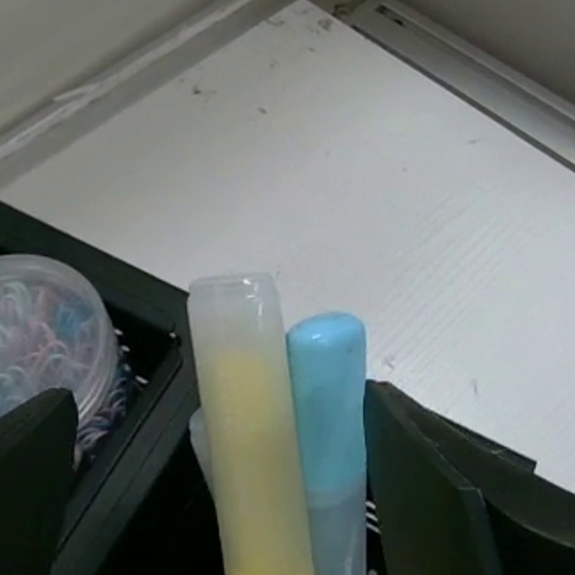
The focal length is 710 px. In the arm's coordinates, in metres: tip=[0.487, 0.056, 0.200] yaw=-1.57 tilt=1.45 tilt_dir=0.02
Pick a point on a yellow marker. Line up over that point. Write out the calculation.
Yellow marker: at (234, 312)
Where the gripper would land: (223, 414)
Gap right in the image ≈ 0.003 m
Gap up in the image ≈ 0.018 m
Image right, in the arm's axes = (cos(yaw), sin(yaw)) = (cos(-1.57), sin(-1.57)) = (0.001, -1.000)
Image up, in the arm's axes = (-sin(yaw), cos(yaw)) = (1.000, 0.001)
Move = gap right × image right + gap up × image up = 0.003 × (0.001, -1.000) + 0.018 × (1.000, 0.001) = (0.018, -0.003) m
New position = tip + move = (0.487, 0.056) + (0.018, -0.003) = (0.505, 0.053) m
Length of the move = √(0.018² + (-0.003)²) = 0.018 m
Already lined up (within 0.02 m)? 0.018 < 0.02, so yes
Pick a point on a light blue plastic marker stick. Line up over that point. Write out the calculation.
Light blue plastic marker stick: at (324, 344)
Where the gripper would land: (223, 414)
Gap right in the image ≈ 0.023 m
Gap up in the image ≈ 0.017 m
Image right, in the arm's axes = (cos(yaw), sin(yaw)) = (cos(-1.57), sin(-1.57)) = (0.001, -1.000)
Image up, in the arm's axes = (-sin(yaw), cos(yaw)) = (1.000, 0.001)
Move = gap right × image right + gap up × image up = 0.023 × (0.001, -1.000) + 0.017 × (1.000, 0.001) = (0.017, -0.023) m
New position = tip + move = (0.487, 0.056) + (0.017, -0.023) = (0.504, 0.033) m
Length of the move = √(0.017² + (-0.023)²) = 0.029 m
Already lined up (within 0.02 m)? 0.029 ≥ 0.02, so no
